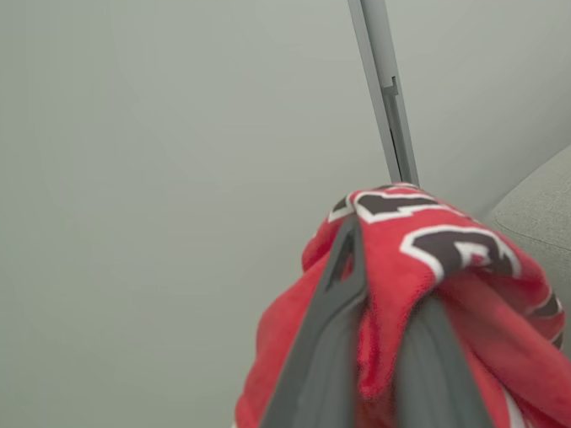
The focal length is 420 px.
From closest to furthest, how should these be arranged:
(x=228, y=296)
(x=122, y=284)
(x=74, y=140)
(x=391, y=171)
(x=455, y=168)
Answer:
(x=74, y=140) → (x=122, y=284) → (x=228, y=296) → (x=391, y=171) → (x=455, y=168)

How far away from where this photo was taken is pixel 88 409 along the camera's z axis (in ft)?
1.95

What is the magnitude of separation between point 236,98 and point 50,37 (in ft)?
0.69

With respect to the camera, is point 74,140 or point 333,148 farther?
point 333,148

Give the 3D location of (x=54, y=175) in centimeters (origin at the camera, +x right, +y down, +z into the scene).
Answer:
(-25.1, -4.4, 51.8)

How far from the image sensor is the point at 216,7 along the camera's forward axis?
0.55m

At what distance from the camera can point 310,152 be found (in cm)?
66.3

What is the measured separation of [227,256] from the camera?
0.64 metres

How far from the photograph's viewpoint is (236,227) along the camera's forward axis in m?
0.63

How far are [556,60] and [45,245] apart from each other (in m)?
1.11

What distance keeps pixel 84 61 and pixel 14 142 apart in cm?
11.2

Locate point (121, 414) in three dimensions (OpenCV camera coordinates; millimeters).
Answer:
(-214, 269, 617)

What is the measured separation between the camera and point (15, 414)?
0.56 meters

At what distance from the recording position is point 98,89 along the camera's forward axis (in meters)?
0.52

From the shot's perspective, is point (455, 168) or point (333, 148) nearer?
point (333, 148)

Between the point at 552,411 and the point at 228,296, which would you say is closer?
the point at 552,411

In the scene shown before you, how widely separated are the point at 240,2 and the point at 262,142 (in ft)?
0.62

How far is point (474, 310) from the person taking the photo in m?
0.09

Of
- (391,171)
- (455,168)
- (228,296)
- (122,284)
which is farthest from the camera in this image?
(455,168)

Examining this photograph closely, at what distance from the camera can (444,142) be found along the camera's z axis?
80.2 centimetres

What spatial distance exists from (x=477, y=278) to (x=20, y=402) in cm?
61.7

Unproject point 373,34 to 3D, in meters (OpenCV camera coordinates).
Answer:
(0.146, -0.306, 0.671)

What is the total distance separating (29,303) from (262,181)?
309mm
